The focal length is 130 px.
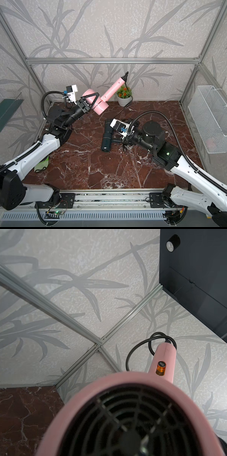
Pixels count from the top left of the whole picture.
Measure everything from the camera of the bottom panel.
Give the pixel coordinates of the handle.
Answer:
(164,357)

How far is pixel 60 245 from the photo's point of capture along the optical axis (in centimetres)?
40.5

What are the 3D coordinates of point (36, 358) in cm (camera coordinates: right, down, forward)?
(-35.3, 6.9, 66.8)

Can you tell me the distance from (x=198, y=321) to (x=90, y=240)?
70.2 cm

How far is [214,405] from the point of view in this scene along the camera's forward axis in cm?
59.9

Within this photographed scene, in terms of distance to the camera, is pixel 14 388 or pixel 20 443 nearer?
pixel 20 443

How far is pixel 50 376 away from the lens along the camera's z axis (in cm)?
83.9

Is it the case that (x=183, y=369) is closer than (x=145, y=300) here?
Yes

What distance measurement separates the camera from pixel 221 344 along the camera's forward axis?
652 mm

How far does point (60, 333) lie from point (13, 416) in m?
0.346

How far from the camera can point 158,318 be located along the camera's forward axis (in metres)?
0.824

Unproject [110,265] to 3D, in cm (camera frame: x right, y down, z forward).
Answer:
(-0.7, -30.3, 54.5)

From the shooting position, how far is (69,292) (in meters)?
0.531

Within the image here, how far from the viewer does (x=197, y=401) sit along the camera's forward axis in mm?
632

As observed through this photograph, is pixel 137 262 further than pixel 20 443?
Yes

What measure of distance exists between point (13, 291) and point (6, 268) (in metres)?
0.071

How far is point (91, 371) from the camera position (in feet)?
2.883

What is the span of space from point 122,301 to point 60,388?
0.668 metres
